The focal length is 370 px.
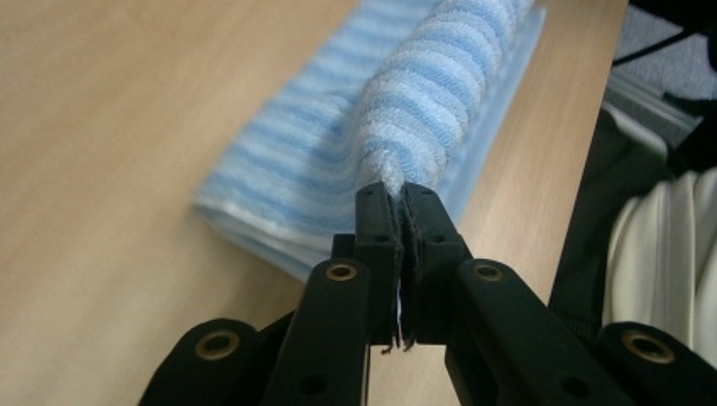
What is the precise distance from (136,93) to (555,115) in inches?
10.53

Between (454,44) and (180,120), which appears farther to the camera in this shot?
(180,120)

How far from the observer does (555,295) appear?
0.24 meters

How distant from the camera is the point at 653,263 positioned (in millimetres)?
227

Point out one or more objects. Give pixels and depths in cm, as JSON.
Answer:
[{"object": "cloth", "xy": [432, 93], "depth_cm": 16.7}]

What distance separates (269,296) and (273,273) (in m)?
0.01

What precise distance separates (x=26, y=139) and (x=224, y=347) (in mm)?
214

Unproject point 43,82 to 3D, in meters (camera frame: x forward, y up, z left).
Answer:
(0.209, 0.070, 0.181)

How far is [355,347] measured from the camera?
5.6cm

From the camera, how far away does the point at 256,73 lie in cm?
23.0

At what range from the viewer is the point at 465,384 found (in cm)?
7.1

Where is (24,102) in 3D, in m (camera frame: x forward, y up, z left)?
(0.203, 0.056, 0.186)

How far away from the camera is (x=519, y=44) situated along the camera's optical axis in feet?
0.87

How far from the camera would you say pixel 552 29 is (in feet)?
0.93

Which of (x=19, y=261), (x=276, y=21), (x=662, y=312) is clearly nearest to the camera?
(x=19, y=261)

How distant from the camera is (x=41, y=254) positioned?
17.6 cm

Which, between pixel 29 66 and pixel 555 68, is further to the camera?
pixel 555 68

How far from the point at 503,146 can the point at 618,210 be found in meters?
0.12
